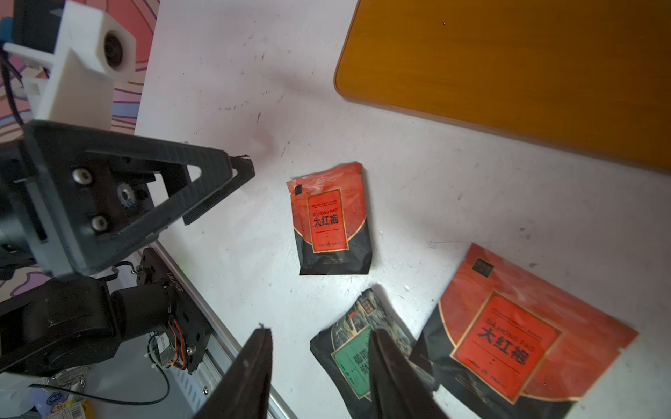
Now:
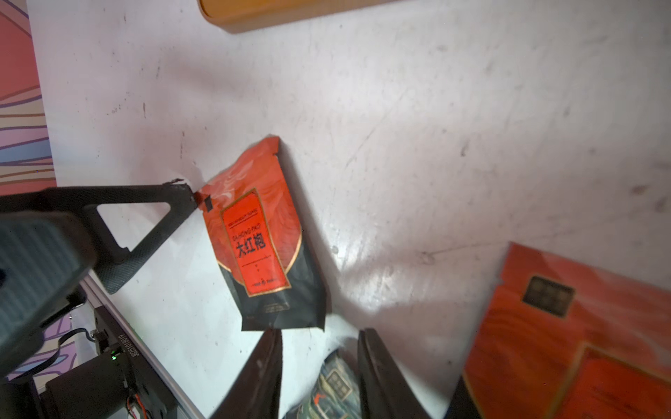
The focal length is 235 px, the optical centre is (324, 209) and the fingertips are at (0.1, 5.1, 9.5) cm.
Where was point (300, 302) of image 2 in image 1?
[351, 259]
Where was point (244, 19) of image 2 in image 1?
[360, 100]
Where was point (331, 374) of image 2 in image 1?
[364, 300]
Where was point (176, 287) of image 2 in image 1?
[244, 240]
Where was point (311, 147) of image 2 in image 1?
[381, 175]
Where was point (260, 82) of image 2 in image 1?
[357, 131]
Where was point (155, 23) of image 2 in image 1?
[288, 71]
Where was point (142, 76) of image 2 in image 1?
[264, 96]
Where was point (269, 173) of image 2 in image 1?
[353, 182]
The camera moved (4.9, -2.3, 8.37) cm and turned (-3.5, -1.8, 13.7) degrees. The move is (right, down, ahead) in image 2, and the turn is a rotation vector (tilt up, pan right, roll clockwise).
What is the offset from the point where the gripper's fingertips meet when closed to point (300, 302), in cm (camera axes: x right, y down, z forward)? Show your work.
Same point in image 1: (351, 259)
Lens distortion: small
With the camera's turn undone = (351, 259) rotated by (3.5, 1.8, -13.7) degrees = (367, 236)
Parallax in x = 367 - 300 = 67 px
Pixels from centre = 367 - 324 = 43 px
Depth = (focal length * move right - pixels from centre * move ahead) / parallax = (235 * 4.9 - 43 * 8.37) / 67 = (1151.5 - 359.91) / 67 = 791.59 / 67 = 11.8 cm
Right of the camera ~ -1.2 cm
Down from the camera ~ 4.4 cm
From the fingertips = (right, down, depth) - fingertips = (-1.2, 4.4, 11.8) - (0.1, 5.1, 9.5) = (-1.3, -0.7, 2.3) cm
Is that point where the fingertips would close? no
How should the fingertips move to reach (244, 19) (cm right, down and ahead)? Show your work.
Same point in image 1: (360, 100)
Lens distortion: small
With the camera's turn undone = (360, 100) rotated by (3.5, 1.8, -13.7) degrees = (339, 75)
Parallax in x = 339 - 244 = 95 px
Pixels from centre = 339 - 324 = 15 px
Depth = (focal length * move right - pixels from centre * move ahead) / parallax = (235 * 4.9 - 15 * 8.37) / 95 = (1151.5 - 125.55) / 95 = 1025.95 / 95 = 10.8 cm
Right of the camera ~ -3.6 cm
Down from the camera ~ -8.2 cm
From the fingertips = (right, down, depth) - fingertips = (-3.6, -8.2, 10.8) - (0.1, 5.1, 9.5) = (-3.7, -13.3, 1.3) cm
Is that point where the fingertips would close? no
